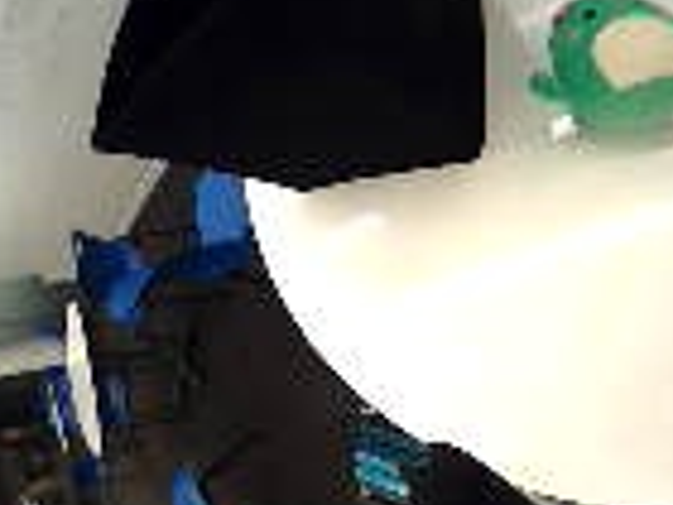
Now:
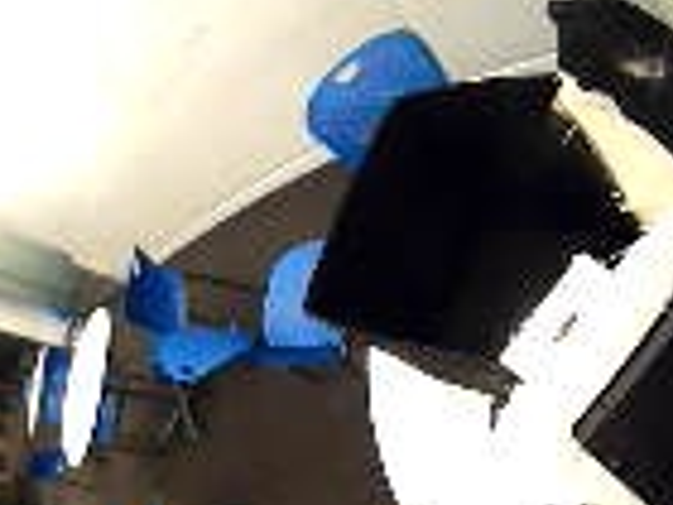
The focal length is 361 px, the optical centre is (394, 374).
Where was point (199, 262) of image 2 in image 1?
[149, 224]
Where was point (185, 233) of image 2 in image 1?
[127, 203]
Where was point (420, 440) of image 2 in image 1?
[306, 258]
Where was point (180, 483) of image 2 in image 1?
[201, 435]
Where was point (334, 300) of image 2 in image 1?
[125, 129]
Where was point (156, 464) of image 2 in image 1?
[180, 427]
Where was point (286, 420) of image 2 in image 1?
[269, 337]
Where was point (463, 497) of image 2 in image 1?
[357, 298]
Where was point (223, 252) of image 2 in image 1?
[166, 207]
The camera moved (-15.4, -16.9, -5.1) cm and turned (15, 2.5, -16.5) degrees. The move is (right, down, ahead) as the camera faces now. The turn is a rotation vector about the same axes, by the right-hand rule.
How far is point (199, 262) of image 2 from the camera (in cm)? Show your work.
Match in image 1: (149, 224)
Lens distortion: too large to triangulate
Estimated depth ~ 310.2 cm
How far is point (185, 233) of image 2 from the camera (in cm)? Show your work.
Match in image 1: (127, 203)
Lens distortion: too large to triangulate
Estimated depth ~ 324.8 cm
